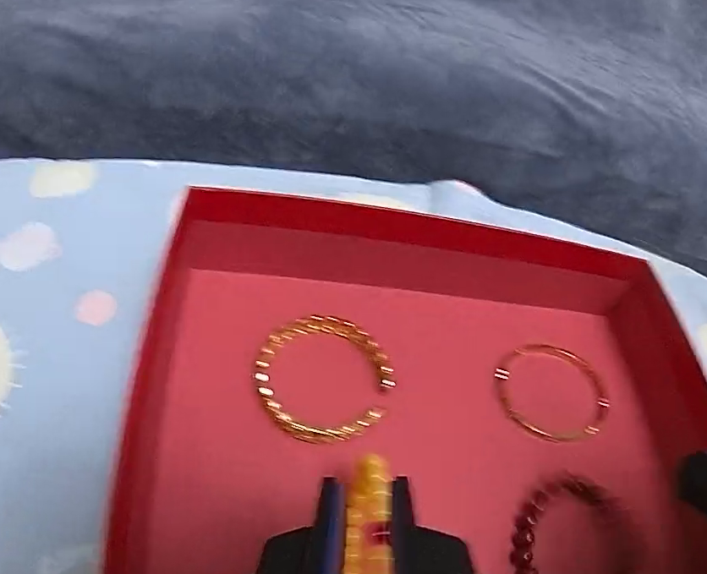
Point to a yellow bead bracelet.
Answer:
(369,567)

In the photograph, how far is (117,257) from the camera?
24.5cm

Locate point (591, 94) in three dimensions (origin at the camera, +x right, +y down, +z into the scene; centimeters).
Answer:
(37.5, -32.1, 73.6)

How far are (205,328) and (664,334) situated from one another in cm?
22.5

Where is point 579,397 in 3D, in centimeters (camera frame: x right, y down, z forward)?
(11.3, 5.3, 23.8)

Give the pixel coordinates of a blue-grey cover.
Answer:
[323,2]

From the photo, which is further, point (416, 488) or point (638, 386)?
point (638, 386)

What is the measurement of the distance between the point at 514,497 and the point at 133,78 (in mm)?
662

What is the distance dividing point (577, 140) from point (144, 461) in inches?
30.09

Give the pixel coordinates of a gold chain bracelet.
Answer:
(323, 377)

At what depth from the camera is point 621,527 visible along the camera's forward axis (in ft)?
0.63

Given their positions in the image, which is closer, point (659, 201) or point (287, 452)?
point (287, 452)

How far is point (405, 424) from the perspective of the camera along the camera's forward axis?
21.0cm

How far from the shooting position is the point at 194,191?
212mm

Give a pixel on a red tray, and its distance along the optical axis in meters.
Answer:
(408, 230), 0.235 meters

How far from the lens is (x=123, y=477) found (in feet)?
0.43

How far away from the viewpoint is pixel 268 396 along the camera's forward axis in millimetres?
203

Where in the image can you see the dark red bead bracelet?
[572,552]

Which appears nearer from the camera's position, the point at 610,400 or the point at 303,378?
the point at 303,378

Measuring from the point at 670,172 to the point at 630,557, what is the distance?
0.79m

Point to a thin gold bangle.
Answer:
(550, 390)

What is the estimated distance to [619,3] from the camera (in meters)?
0.90

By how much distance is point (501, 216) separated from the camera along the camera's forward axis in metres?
0.33
